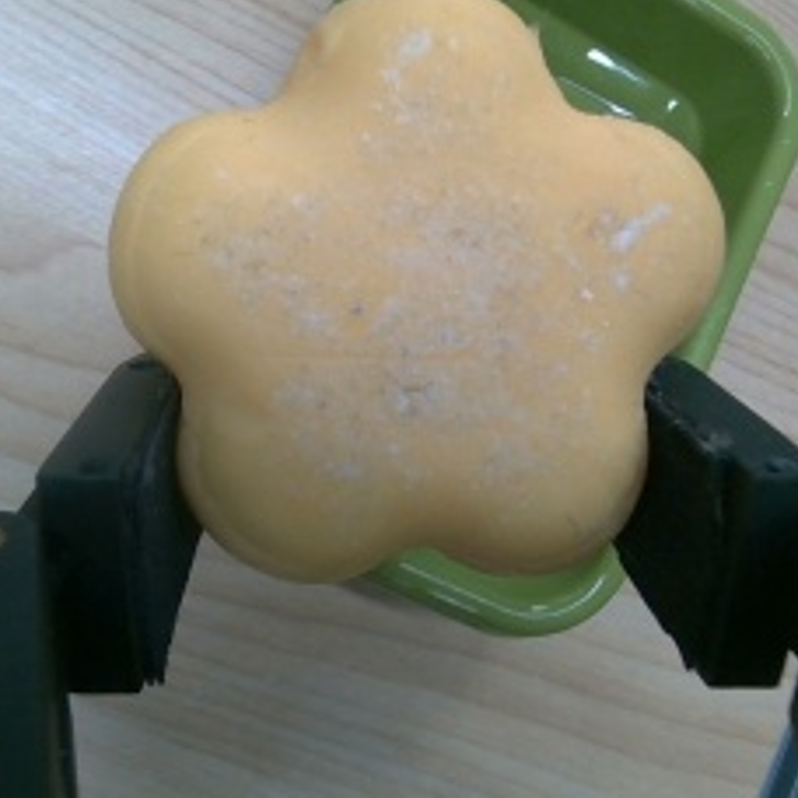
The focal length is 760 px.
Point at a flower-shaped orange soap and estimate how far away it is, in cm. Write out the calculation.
Position in the image: (414, 271)
Edges: (176, 129), (638, 492)
Size in the image = √((638 − 176)² + (492 − 129)²) = 588 px
Actual size ≈ 5.9 cm
Depth = focal length × actual size / size in the image = 760 × 5.9 / 588 = 7.6 cm
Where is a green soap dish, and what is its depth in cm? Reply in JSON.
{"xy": [736, 99], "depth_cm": 15.9}
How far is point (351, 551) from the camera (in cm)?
7.5
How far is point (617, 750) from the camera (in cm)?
17.8
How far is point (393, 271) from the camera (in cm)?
7.1
